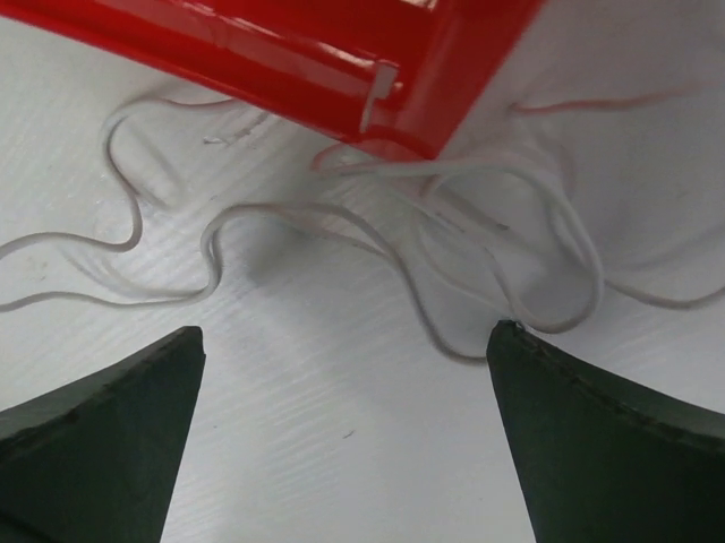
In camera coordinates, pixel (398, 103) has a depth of 8.4 centimetres.
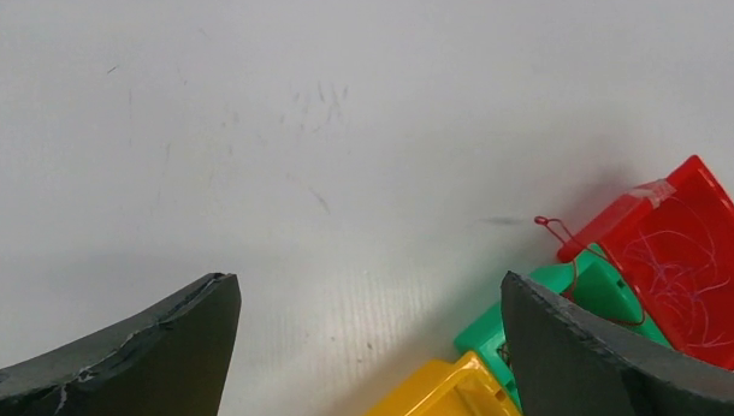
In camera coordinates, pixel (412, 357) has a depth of 40.9 centimetres.
